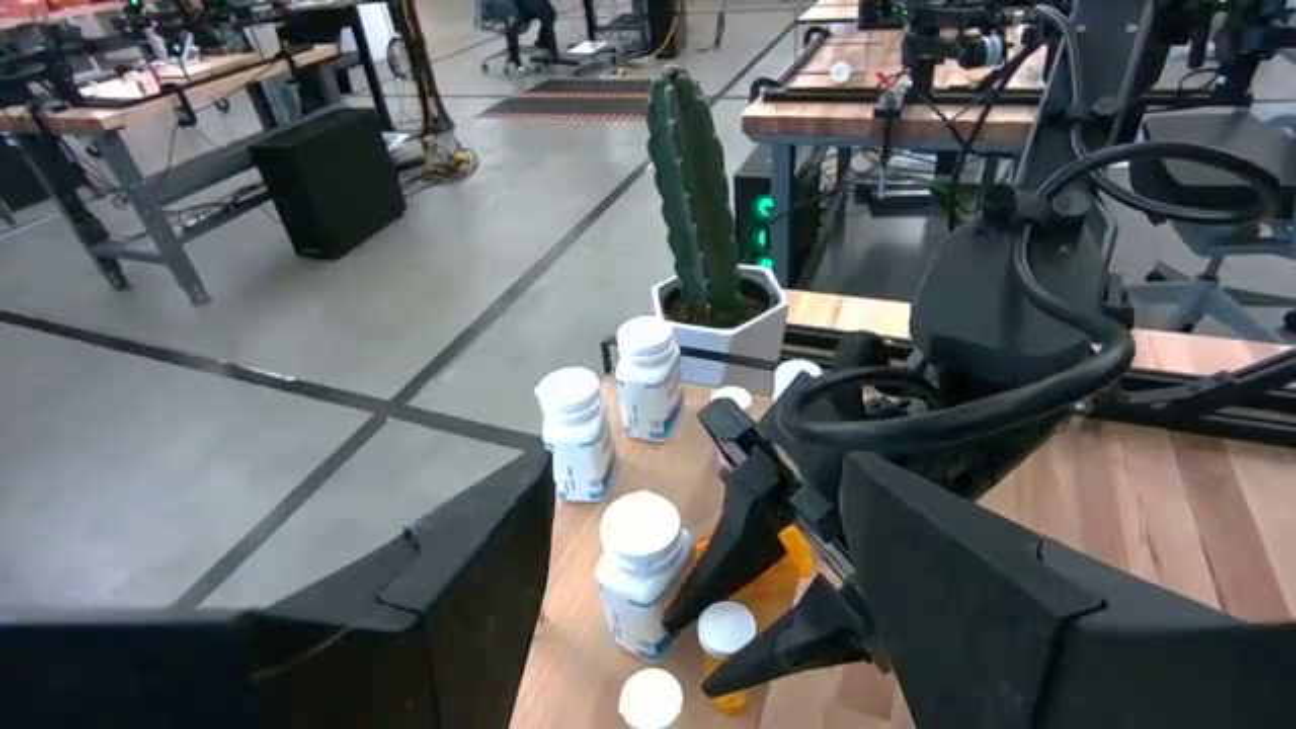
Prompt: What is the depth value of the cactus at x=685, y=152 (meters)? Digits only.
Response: 0.58

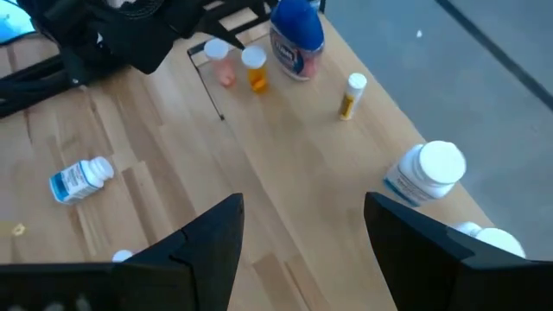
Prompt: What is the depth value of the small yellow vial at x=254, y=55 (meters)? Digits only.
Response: 0.31

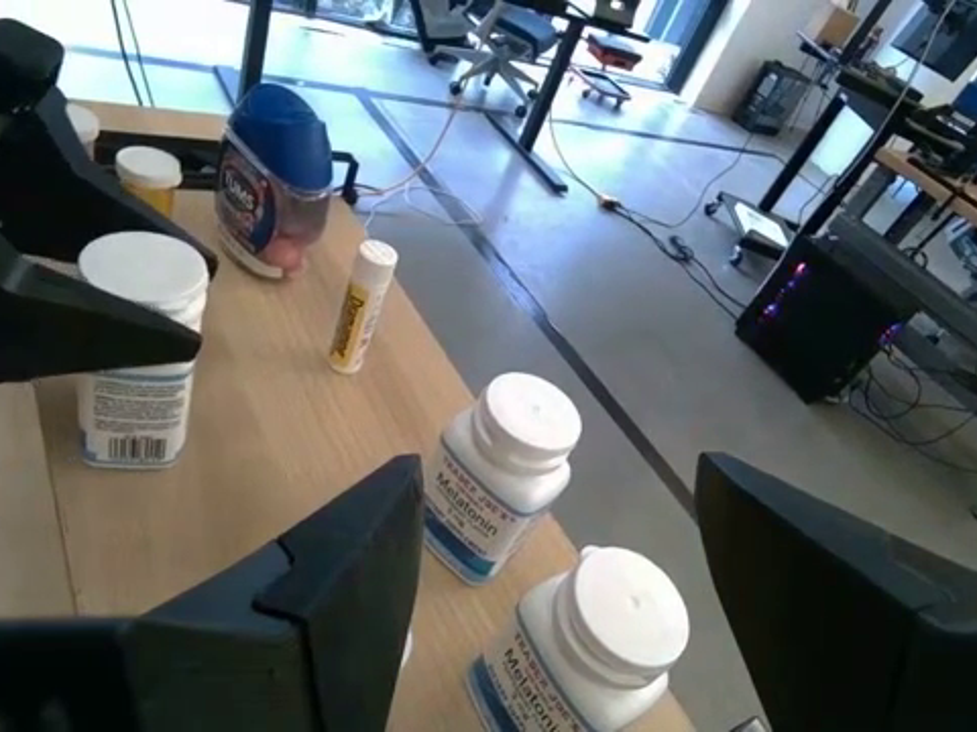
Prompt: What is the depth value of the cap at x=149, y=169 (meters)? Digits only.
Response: 0.30

